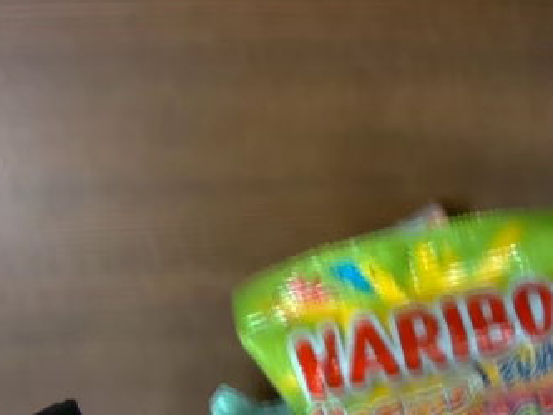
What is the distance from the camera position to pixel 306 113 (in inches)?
10.22

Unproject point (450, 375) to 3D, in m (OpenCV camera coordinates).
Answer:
(0.066, 0.064, 0.195)

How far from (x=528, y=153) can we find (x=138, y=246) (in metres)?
0.195

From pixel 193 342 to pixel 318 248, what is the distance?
0.076 meters

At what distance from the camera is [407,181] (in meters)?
0.258

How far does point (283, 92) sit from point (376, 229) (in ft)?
0.261

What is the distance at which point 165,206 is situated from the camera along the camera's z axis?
0.865 ft

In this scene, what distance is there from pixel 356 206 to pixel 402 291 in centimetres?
7.2

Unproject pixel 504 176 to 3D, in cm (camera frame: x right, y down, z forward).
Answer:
(11.3, -1.5, 25.6)

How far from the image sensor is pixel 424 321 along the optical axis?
195 millimetres

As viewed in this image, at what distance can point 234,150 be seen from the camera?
0.262m

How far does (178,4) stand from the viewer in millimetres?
261

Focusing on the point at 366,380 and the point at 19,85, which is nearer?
the point at 366,380

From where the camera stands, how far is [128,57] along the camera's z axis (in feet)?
0.860

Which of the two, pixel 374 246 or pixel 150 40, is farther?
pixel 150 40

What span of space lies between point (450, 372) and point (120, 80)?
19.5 cm

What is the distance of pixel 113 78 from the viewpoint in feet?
0.863

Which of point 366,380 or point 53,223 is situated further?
point 53,223

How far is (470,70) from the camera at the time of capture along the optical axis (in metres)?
0.255

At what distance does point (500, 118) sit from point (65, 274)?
0.730 feet

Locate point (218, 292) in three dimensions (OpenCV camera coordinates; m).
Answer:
(-0.027, 0.042, 0.264)
